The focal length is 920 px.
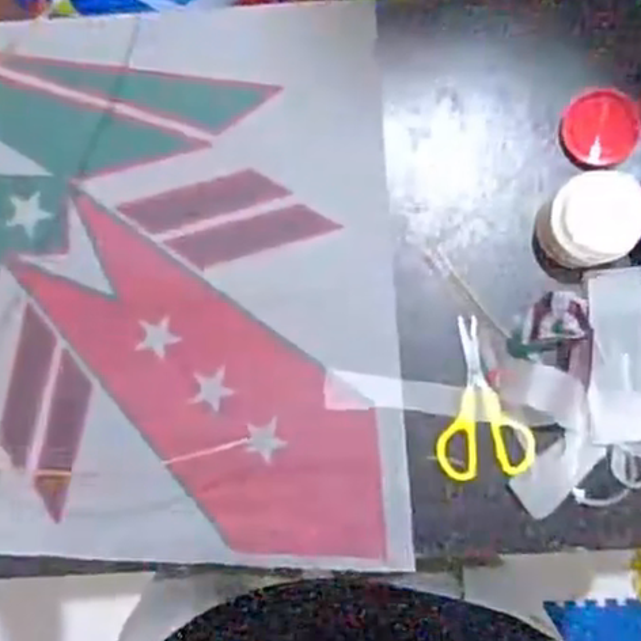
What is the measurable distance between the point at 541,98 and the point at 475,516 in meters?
0.306

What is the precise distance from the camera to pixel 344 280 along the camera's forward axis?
65.8 centimetres

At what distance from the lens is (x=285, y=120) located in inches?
26.30

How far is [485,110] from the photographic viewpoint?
65.7 cm

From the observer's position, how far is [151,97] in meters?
0.667

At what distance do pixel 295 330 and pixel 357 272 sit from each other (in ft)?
0.200

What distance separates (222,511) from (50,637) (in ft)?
3.004

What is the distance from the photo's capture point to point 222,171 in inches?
26.29

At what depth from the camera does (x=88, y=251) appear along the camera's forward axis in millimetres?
662

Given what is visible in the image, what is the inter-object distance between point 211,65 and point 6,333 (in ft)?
0.796

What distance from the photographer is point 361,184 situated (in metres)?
0.660

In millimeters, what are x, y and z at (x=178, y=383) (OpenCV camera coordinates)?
(-101, 45, 660)

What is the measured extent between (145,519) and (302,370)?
0.514 feet

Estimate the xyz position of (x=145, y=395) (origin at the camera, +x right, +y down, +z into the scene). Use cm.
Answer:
(-12.5, 5.4, 66.2)

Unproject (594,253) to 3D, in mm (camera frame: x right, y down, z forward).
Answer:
(173, -42, 583)

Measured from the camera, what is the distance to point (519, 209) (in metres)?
0.653

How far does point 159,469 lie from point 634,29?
488 millimetres

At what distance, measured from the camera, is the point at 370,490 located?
660mm
